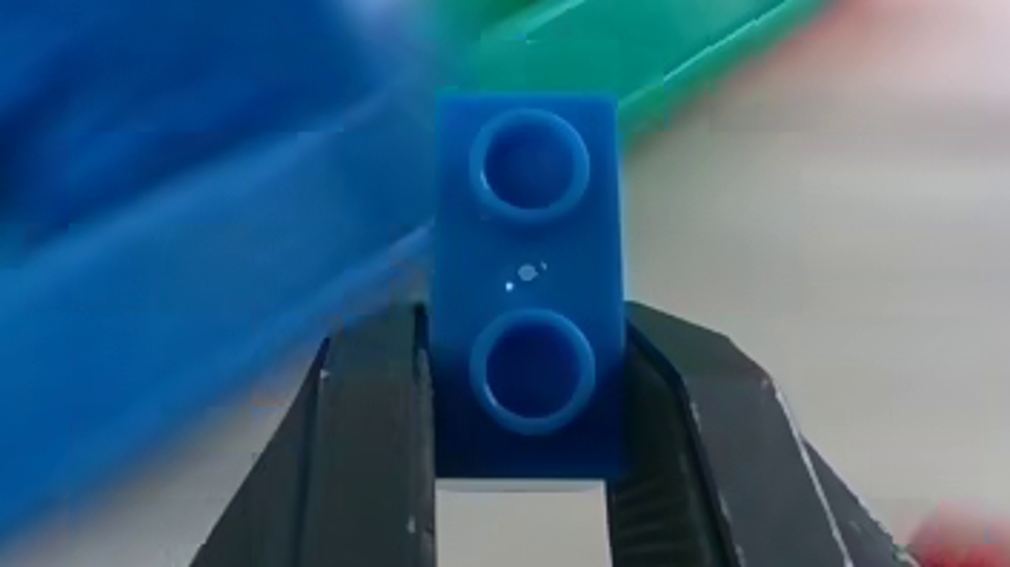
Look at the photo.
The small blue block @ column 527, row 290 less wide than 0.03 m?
yep
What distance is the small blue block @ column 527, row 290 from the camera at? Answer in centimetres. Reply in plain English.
In this image, the depth of the small blue block @ column 527, row 290 is roughly 9.1 cm.
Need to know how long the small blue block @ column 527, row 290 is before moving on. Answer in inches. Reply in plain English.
The real-world length of the small blue block @ column 527, row 290 comes to approximately 1.2 in.
